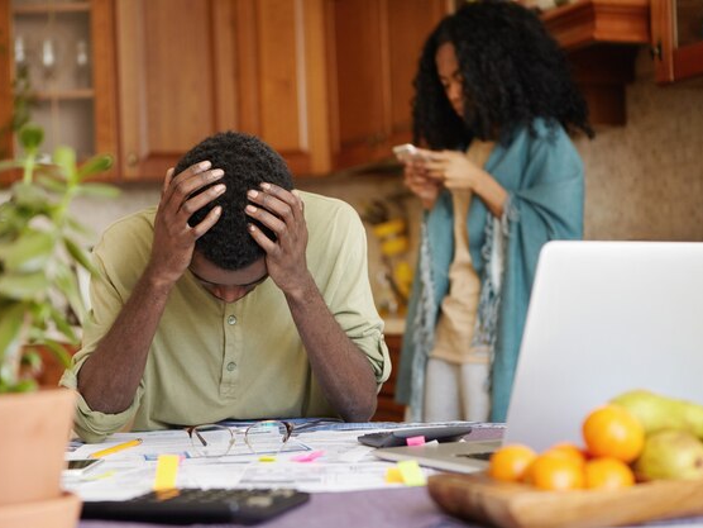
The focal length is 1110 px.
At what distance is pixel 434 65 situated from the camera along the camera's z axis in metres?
2.93

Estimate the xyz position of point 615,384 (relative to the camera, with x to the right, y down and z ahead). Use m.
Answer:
(0.25, 0.11, 1.06)

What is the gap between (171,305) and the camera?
1783 mm

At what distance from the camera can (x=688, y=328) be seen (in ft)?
3.50

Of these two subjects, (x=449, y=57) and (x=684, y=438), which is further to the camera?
(x=449, y=57)

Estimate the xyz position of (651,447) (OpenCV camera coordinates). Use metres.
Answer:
(0.25, 0.16, 0.94)

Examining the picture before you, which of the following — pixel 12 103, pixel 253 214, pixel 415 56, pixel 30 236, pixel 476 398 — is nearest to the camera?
pixel 30 236

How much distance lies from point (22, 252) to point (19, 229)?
2.6 inches

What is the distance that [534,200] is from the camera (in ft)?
8.44

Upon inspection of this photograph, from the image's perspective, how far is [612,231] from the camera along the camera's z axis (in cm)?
289

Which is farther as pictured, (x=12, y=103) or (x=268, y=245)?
(x=12, y=103)

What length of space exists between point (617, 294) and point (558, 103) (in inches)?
68.0

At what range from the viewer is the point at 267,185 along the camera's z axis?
4.97 ft

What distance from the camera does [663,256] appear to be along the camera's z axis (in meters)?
1.03

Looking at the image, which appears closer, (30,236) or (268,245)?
(30,236)

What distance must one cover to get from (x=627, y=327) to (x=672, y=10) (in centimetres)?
150

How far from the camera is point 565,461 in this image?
2.93 ft

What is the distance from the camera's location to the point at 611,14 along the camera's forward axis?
2.48 metres

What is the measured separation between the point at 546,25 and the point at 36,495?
2180 millimetres

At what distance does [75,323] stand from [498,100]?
4.94 feet

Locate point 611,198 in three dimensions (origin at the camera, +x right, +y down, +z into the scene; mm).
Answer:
(682, -173, 2918)

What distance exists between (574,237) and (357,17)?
1557 mm

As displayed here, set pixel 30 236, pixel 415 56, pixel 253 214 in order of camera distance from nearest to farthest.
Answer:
pixel 30 236 < pixel 253 214 < pixel 415 56
